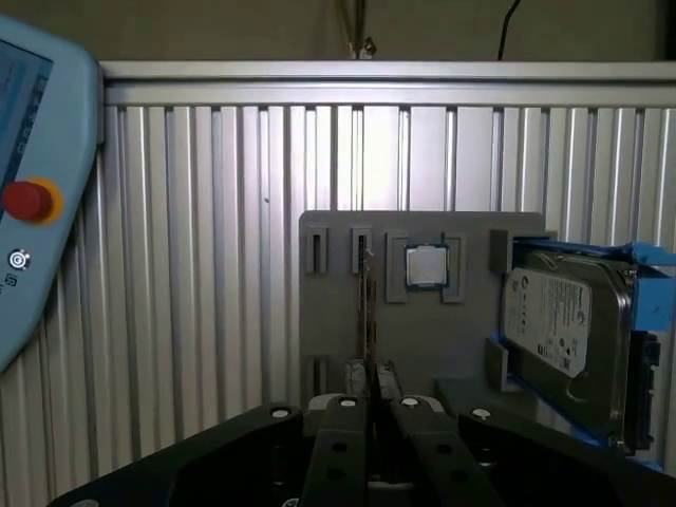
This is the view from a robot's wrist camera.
nearer the camera, the spot at pixel 469,73 or the spot at pixel 638,449: the spot at pixel 638,449
nearer the camera, the spot at pixel 214,421 or the spot at pixel 519,386: the spot at pixel 519,386
the spot at pixel 293,80 distance to camera: 34.6 centimeters
the spot at pixel 201,261 depth (from camera): 35.7 centimeters
distance from camera to the spot at pixel 267,186: 35.1 centimeters
3D distance between the spot at pixel 293,80 and the spot at pixel 201,261: 17.1 centimeters
